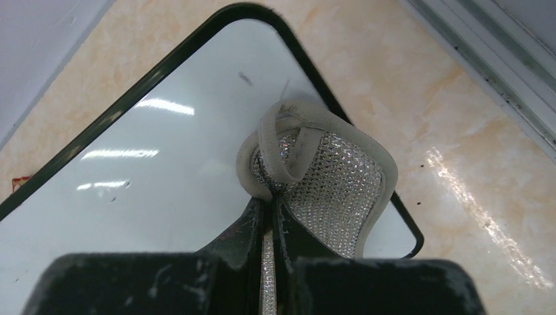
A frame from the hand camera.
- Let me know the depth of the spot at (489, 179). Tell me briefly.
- I'd estimate 214 millimeters.
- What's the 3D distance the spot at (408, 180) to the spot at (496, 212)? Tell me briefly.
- approx 65 millimeters
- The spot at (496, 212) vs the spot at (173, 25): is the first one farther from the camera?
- No.
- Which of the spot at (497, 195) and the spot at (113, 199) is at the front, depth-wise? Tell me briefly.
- The spot at (113, 199), by the look of it.
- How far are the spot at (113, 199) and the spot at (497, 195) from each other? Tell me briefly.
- Estimated: 273 millimeters.
